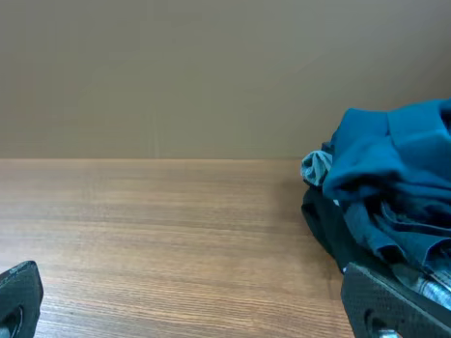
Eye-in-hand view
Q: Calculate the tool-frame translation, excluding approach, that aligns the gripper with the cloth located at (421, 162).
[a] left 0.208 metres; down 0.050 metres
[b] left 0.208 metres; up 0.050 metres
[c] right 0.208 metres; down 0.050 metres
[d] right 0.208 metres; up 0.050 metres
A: c
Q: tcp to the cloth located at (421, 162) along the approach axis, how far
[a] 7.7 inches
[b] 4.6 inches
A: a
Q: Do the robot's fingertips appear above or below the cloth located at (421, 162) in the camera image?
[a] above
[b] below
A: b
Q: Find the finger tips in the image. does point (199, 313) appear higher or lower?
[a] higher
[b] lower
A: b
